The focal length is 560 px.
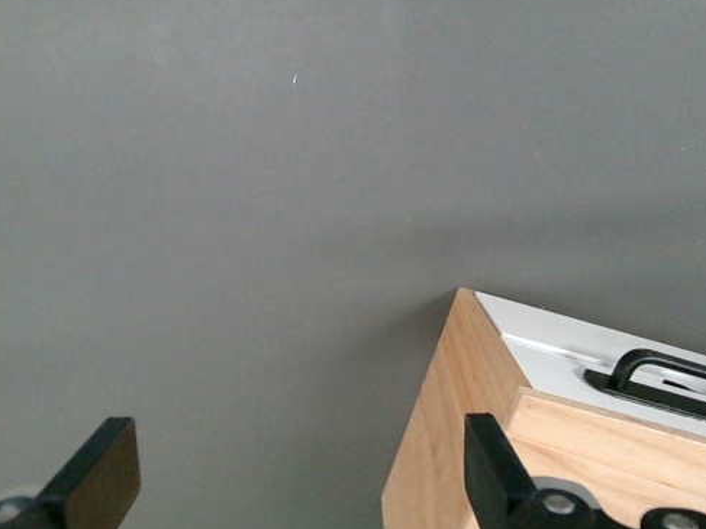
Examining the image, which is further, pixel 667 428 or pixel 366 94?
pixel 366 94

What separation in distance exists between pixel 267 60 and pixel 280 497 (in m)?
0.463

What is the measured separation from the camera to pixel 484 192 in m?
0.533

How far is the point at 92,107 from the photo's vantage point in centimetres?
50.5

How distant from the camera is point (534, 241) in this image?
54.8 cm

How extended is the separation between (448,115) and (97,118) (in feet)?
1.065

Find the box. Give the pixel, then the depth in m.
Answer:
(551, 451), 0.369 m

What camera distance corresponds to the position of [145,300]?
0.561m

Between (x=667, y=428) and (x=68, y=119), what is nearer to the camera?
(x=667, y=428)

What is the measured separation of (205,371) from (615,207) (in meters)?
0.439

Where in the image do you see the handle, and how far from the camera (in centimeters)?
(687, 365), 41.0 centimeters

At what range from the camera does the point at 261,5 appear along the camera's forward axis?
482mm

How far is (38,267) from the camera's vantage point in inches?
21.62

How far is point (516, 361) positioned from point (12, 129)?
489 millimetres

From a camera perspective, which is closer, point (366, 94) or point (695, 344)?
point (366, 94)

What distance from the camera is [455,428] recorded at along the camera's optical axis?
0.454 meters

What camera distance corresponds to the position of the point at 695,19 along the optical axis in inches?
19.31

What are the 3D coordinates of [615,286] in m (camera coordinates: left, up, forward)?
(-0.259, -0.021, 0.562)

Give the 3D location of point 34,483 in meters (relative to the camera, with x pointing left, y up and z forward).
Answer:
(0.356, -0.244, 0.623)
